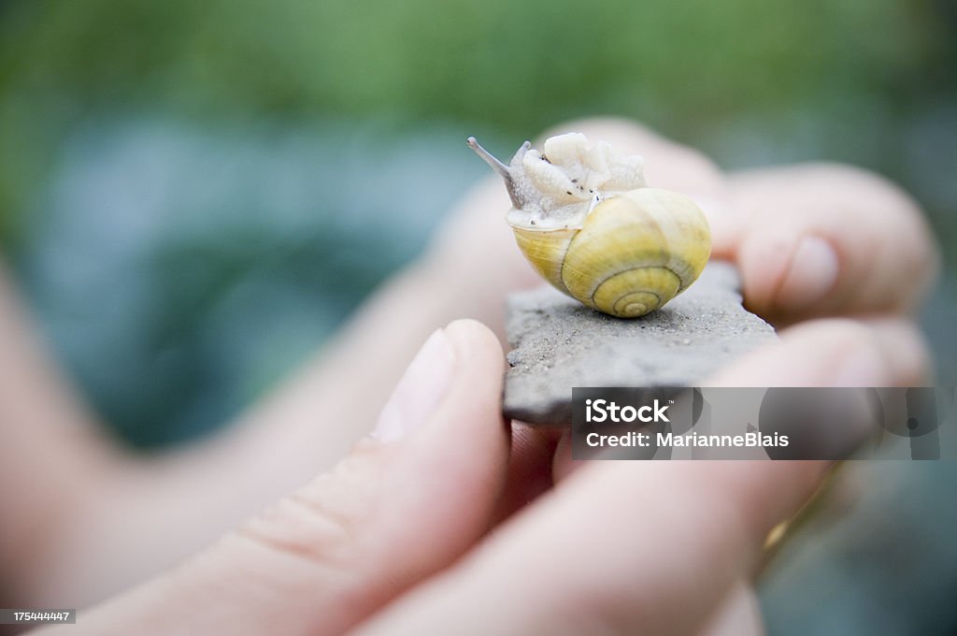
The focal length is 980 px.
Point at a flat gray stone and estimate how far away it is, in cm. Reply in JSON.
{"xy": [621, 345], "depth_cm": 9.6}
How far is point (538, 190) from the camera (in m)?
0.109
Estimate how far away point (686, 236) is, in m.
0.098
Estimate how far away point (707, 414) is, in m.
0.085
